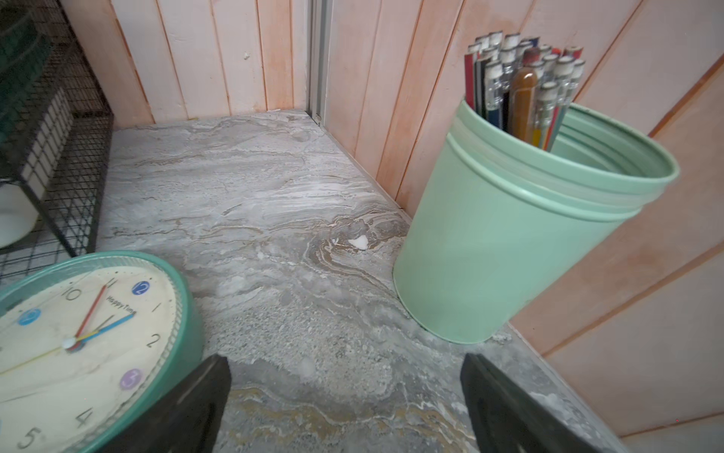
left or right to line up w/ the round clock? -> Left.
Distance from the jaw tips to the round clock along the approach axis? -> 4.4 cm.
